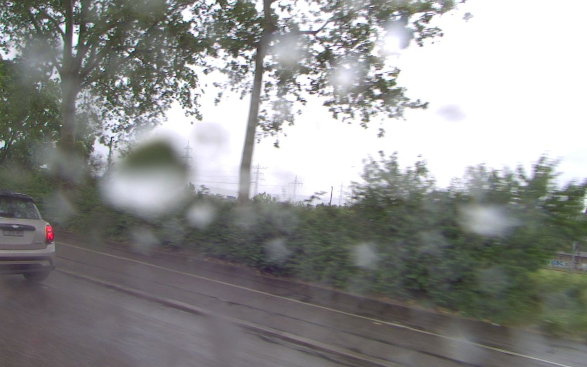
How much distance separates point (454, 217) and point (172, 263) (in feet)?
21.3

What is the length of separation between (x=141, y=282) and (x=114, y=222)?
19.1 feet

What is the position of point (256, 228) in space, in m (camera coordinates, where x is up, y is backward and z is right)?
(-1.10, -11.00, -0.95)

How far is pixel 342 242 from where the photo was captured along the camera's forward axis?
10.2 m

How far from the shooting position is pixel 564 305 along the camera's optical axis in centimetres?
977

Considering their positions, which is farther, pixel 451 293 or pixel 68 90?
pixel 68 90

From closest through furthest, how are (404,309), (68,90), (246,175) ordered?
(404,309) < (246,175) < (68,90)

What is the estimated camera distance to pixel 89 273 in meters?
8.14

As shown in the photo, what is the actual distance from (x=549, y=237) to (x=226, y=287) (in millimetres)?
6401

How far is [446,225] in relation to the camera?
920 cm

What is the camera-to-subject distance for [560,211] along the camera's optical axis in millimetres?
9114

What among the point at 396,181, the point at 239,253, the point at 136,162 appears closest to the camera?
the point at 396,181

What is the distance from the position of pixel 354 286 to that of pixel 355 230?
1.24 m

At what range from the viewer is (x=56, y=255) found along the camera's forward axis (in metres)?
6.09

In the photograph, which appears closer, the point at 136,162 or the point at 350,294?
the point at 350,294

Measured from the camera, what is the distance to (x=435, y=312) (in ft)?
29.2

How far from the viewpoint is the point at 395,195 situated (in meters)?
10.3

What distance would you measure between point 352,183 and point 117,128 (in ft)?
42.6

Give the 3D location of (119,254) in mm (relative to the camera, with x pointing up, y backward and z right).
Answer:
(-1746, -10866, -4499)

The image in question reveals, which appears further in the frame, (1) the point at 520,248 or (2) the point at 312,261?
(2) the point at 312,261

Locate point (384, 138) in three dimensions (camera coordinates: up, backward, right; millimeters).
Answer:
(1223, -12931, 2562)

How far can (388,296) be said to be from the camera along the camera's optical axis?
31.0 ft

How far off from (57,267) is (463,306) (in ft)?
24.1
